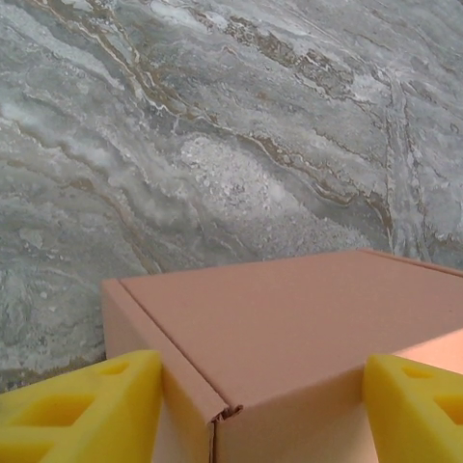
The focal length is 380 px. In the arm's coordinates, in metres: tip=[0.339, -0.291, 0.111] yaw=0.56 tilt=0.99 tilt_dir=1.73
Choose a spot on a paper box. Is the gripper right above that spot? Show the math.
Paper box: at (322, 318)
Spot straight below the gripper: (264, 374)
Error right in the image ≈ 0.027 m
Error up in the image ≈ 0.019 m
Image right, in the arm's axes = (cos(yaw), sin(yaw)) = (cos(0.56), sin(0.56)) = (0.847, 0.531)
Image up, in the arm's axes = (-sin(yaw), cos(yaw)) = (-0.531, 0.847)
Move = error right × image right + error up × image up = 0.027 × (0.847, 0.531) + 0.019 × (-0.531, 0.847) = (0.013, 0.030) m
Target = tip + move = (0.339, -0.291) + (0.013, 0.030) = (0.352, -0.261) m
Distance to move = √(0.013² + 0.030²) = 0.033 m
Lined up (within 0.02 m)? 0.033 ≥ 0.02, so no
